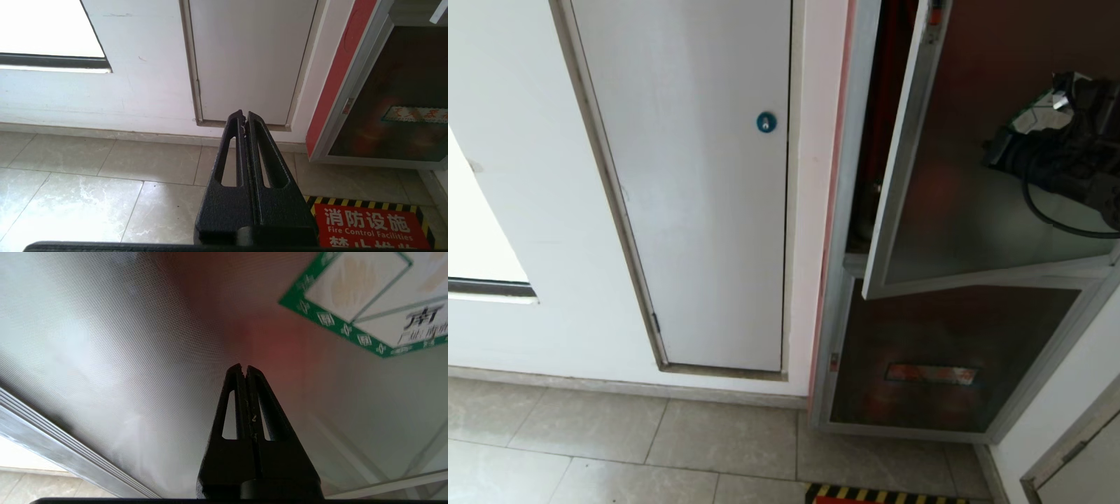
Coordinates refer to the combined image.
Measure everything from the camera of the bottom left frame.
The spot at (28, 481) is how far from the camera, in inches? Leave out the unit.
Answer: 65.8
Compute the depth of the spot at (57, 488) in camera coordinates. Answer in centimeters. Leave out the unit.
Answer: 156.4
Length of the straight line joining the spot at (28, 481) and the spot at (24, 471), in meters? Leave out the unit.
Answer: 0.128
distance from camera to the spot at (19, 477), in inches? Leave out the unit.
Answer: 67.9
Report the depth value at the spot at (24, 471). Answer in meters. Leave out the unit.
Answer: 1.743
